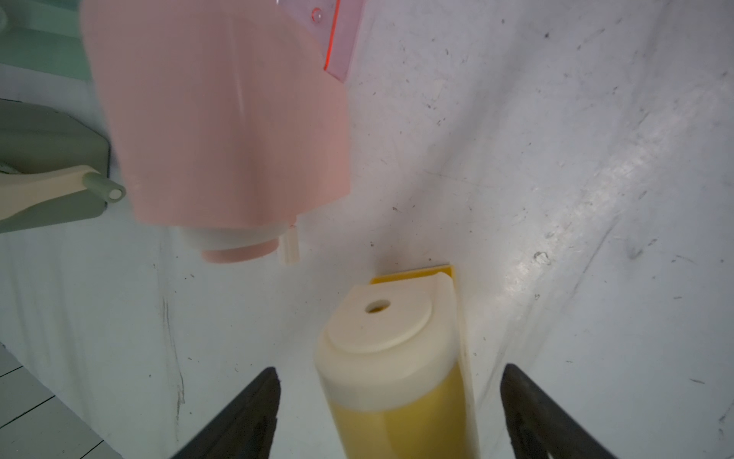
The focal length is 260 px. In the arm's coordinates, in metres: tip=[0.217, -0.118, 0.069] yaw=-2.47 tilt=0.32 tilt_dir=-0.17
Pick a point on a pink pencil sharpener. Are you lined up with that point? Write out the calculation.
Pink pencil sharpener: at (222, 119)
Going straight down, the gripper lands at: (401, 299)
Offset right in the picture ≈ -0.034 m
Offset up in the picture ≈ 0.082 m
Picture right, in the arm's axes = (cos(yaw), sin(yaw)) = (cos(-2.47), sin(-2.47)) = (-0.783, -0.622)
Picture up, in the arm's axes = (-sin(yaw), cos(yaw)) = (0.622, -0.783)
Move = offset right × picture right + offset up × picture up = -0.034 × (-0.783, -0.622) + 0.082 × (0.622, -0.783) = (0.078, -0.043) m
Target = tip + move = (0.217, -0.118) + (0.078, -0.043) = (0.295, -0.161) m
Distance to move = √(0.078² + (-0.043)²) = 0.089 m
Lined up (within 0.02 m)? 0.089 ≥ 0.02, so no
